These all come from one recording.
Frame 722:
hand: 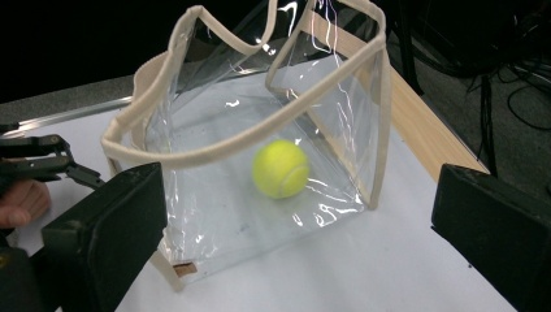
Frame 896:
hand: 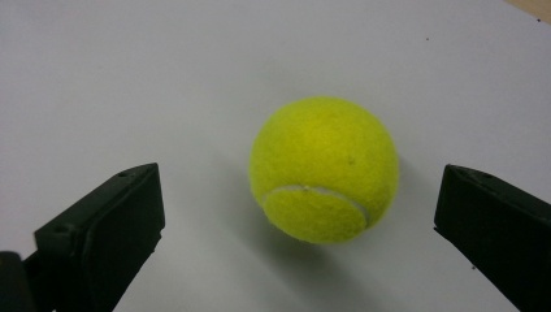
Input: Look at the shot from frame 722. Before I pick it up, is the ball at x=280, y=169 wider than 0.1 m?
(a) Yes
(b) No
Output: (b)
